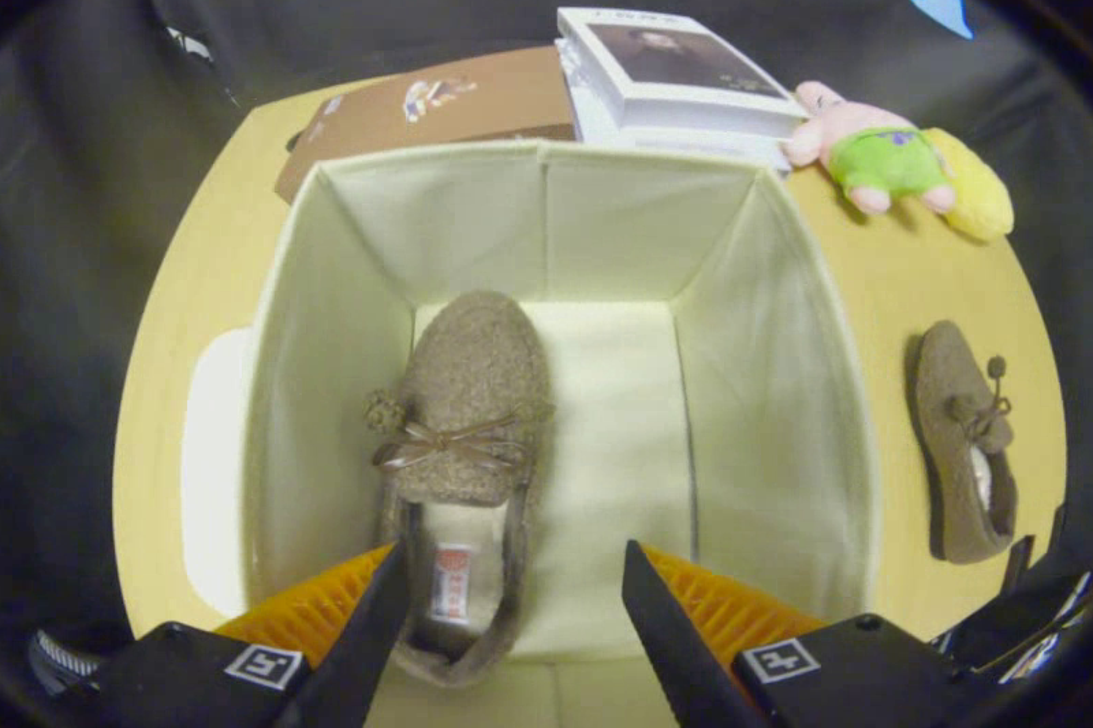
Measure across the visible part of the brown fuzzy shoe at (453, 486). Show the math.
Actual span ≈ 7.0 cm
Edges: (387, 477), (536, 499)
Apparent span = sqrt((536 - 387)^2 + (499 - 477)^2) = 151 px
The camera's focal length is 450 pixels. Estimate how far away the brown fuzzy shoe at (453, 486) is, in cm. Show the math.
Depth = focal length * actual span / apparent span = 450 * 7.0 / 151 = 20.9 cm
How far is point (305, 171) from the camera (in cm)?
32.2
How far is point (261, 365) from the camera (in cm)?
12.4
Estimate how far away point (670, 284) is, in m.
0.266
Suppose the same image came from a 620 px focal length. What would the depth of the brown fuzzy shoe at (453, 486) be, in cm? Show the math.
Depth = focal length * actual span / apparent span = 620 * 7.0 / 151 = 28.7 cm
